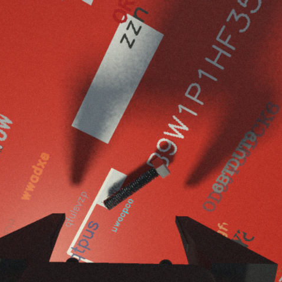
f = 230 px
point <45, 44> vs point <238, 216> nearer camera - point <45, 44>
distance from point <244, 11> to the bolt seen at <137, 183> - 4.9 inches
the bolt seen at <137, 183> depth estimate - 5.9 inches
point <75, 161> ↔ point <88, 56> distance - 2.7 inches
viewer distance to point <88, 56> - 5.5 inches
